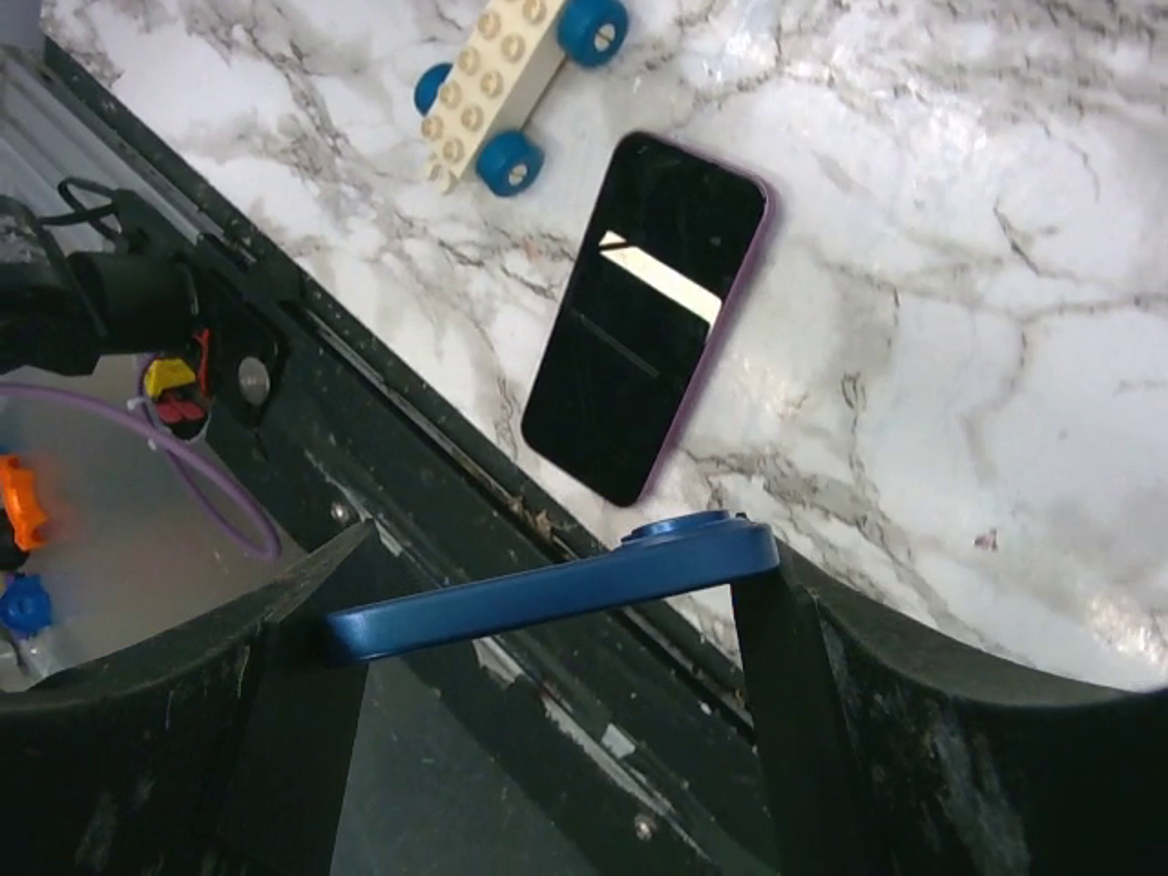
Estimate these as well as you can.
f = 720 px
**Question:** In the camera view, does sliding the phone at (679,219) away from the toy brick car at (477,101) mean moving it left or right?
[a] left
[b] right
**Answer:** [b] right

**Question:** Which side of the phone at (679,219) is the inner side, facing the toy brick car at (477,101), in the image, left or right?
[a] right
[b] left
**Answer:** [b] left

